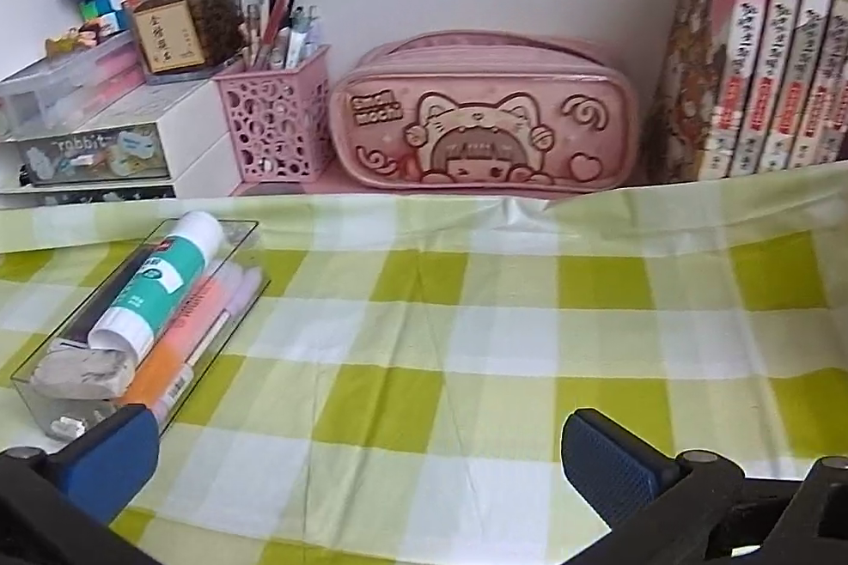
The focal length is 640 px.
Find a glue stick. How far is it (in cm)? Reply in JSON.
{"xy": [166, 278], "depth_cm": 32.0}
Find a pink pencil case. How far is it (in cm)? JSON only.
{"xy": [462, 108], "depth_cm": 43.6}
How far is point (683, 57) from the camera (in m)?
0.39
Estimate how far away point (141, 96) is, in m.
0.50
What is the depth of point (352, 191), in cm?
50.8
